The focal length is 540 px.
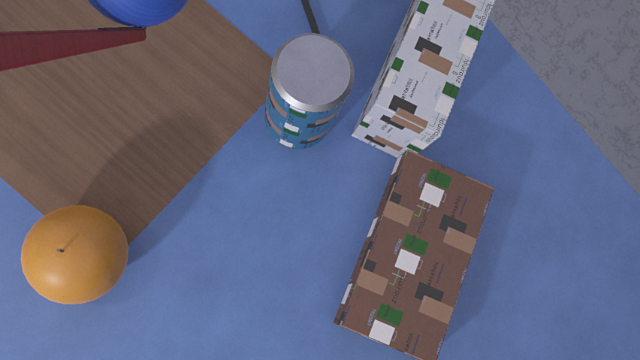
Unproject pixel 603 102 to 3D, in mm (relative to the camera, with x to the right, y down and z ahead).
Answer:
(877, -239, 1664)

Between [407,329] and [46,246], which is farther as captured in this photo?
[407,329]

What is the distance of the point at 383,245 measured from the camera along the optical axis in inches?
19.14

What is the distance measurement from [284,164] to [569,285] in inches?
12.29

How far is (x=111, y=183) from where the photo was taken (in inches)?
19.55

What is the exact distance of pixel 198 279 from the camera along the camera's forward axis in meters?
0.492

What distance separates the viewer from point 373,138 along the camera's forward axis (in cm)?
52.2

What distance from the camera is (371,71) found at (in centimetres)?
55.9

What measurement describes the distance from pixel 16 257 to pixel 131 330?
120 mm

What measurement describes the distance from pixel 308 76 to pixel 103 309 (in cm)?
27.3

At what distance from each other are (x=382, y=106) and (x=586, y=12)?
5.169 ft

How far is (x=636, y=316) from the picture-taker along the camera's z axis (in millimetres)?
548

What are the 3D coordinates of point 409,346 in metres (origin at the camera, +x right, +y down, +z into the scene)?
(0.079, 0.146, 0.471)

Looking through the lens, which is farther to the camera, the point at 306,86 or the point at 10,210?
the point at 10,210

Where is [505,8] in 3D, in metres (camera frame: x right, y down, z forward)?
(0.581, -0.535, 1.679)

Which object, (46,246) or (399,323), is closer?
(46,246)

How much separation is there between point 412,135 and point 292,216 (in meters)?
0.137

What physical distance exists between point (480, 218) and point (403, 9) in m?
0.240

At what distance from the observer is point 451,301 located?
19.10 inches

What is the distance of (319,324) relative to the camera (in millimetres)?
500

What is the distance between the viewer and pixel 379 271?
481 millimetres
